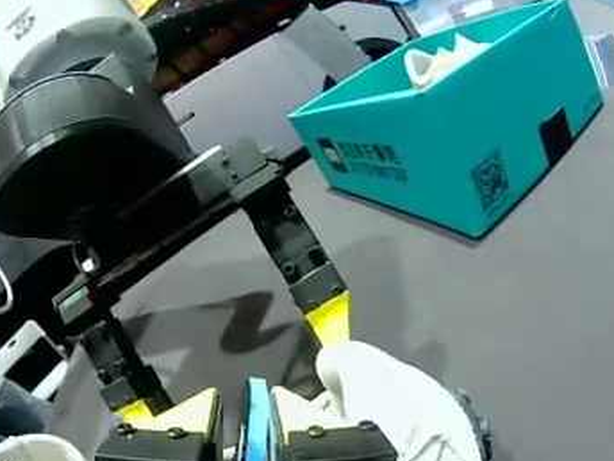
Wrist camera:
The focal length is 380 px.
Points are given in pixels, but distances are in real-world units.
How long would a straight line from the point at (x=232, y=231) to the point at (x=245, y=167) be?
Just about 62.5 centimeters.

I need to know which is nearer the camera, the point at (x=345, y=222) or the point at (x=245, y=167).
The point at (x=245, y=167) is in front.

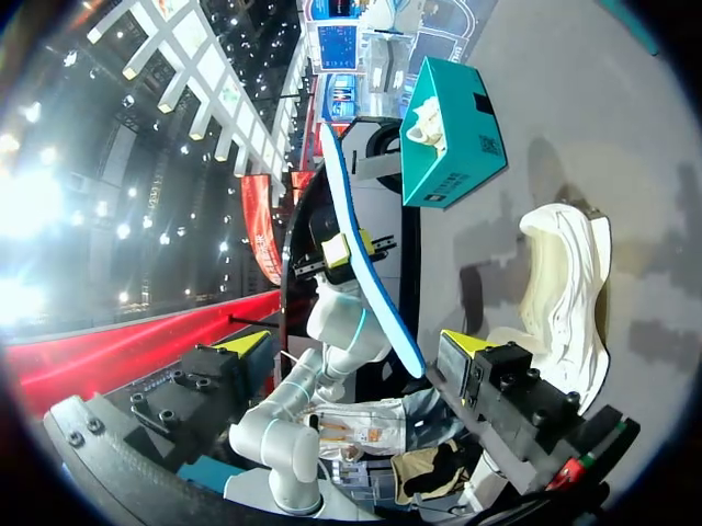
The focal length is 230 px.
How long would a straight line from the point at (x=171, y=161) to the point at (x=529, y=330) be?
Just about 631.6 centimeters.

I need to know which is nearer the camera, the point at (x=529, y=330) or the point at (x=341, y=414).
The point at (x=529, y=330) is in front.

